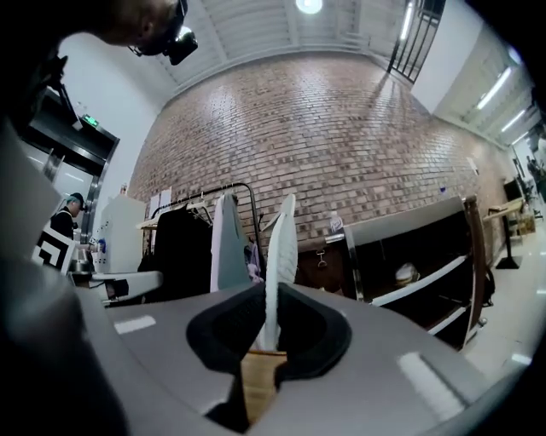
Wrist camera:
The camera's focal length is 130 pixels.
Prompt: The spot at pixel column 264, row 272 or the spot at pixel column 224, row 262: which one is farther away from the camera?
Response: For the spot at pixel column 264, row 272 versus the spot at pixel column 224, row 262, the deeper object is the spot at pixel column 264, row 272.

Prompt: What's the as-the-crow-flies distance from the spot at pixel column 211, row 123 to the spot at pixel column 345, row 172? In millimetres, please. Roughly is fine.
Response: The spot at pixel column 345, row 172 lies at a distance from the spot at pixel column 211, row 123 of about 1753 millimeters.

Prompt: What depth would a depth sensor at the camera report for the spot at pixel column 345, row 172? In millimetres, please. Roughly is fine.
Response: The spot at pixel column 345, row 172 is at a depth of 940 millimeters.

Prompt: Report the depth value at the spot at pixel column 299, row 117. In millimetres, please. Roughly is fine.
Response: In this image, the depth of the spot at pixel column 299, row 117 is roughly 1164 millimeters.

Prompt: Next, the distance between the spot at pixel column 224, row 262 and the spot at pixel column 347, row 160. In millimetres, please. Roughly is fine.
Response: The direct distance between the spot at pixel column 224, row 262 and the spot at pixel column 347, row 160 works out to 1162 millimeters.

